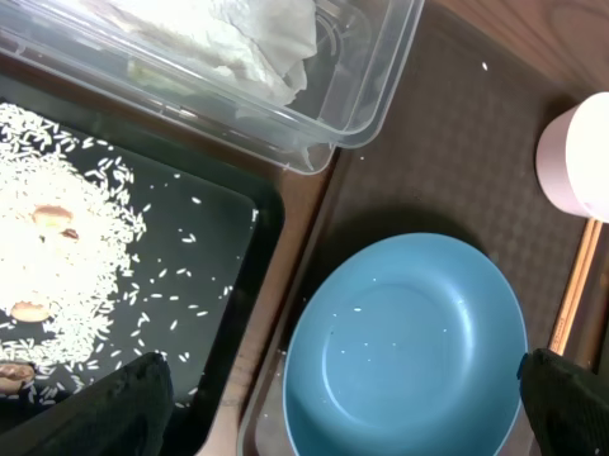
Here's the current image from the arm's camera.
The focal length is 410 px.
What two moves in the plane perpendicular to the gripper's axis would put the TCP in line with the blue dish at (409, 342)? Right by 2.1 inches, then down by 6.3 inches
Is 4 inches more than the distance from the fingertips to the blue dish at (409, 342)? Nope
